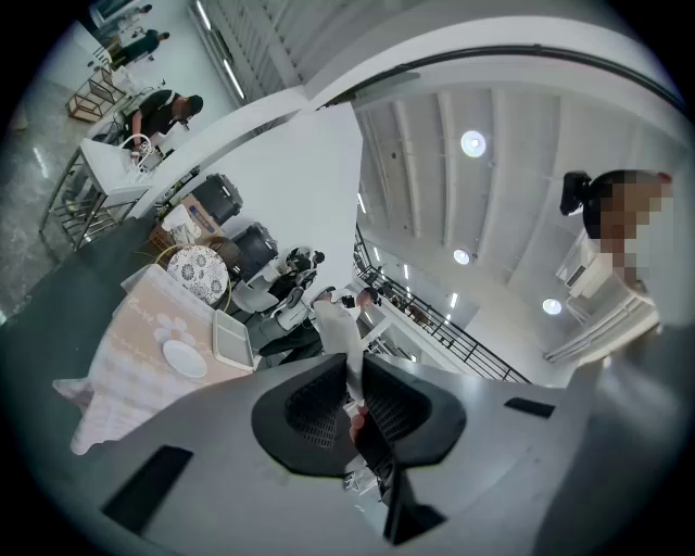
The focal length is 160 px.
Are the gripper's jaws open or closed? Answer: They look partly open.
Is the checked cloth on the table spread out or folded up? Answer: It is spread out over the table, with its edge hanging down.
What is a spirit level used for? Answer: It is used to check whether a surface is level or upright.
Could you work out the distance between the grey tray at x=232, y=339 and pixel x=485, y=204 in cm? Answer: 589cm.
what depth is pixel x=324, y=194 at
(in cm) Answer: 294cm.
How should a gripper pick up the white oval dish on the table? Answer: Grip it gently by the rim and keep it level as it is lifted.
